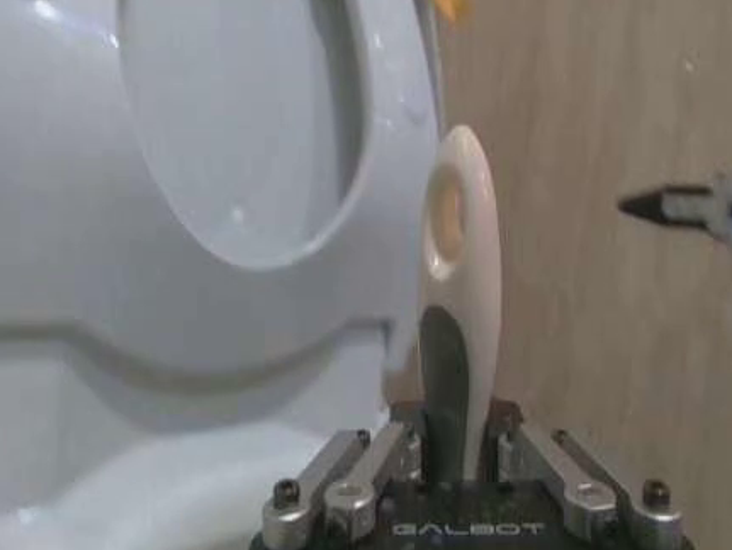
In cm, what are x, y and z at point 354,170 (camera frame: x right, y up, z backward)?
(-1.0, 7.0, -49.5)

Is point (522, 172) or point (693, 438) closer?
point (693, 438)

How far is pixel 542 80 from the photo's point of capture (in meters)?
0.78

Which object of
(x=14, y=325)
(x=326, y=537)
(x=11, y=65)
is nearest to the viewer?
(x=326, y=537)

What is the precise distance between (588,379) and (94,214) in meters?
0.60

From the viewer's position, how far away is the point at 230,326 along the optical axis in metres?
0.42

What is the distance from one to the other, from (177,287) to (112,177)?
69mm

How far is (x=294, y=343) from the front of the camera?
1.522 ft

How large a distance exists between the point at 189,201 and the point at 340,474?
0.34 meters

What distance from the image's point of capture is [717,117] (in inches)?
23.93

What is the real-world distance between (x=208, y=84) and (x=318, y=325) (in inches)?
6.72

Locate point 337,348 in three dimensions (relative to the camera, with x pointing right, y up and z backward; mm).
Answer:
(-24, -49, -503)

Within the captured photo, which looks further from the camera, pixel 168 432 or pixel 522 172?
pixel 522 172

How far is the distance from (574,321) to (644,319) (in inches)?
3.75

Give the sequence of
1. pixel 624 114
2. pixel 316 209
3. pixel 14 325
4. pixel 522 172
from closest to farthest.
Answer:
pixel 14 325, pixel 316 209, pixel 624 114, pixel 522 172

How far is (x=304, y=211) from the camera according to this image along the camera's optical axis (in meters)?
0.51

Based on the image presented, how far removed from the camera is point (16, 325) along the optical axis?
0.34 meters

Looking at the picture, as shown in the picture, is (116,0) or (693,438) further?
(693,438)

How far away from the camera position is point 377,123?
18.54 inches

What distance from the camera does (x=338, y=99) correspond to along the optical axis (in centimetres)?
51.7

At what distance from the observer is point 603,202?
707mm

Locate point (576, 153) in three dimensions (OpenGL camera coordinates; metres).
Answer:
(0.294, 0.127, -0.739)

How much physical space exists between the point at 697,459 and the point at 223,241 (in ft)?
1.83
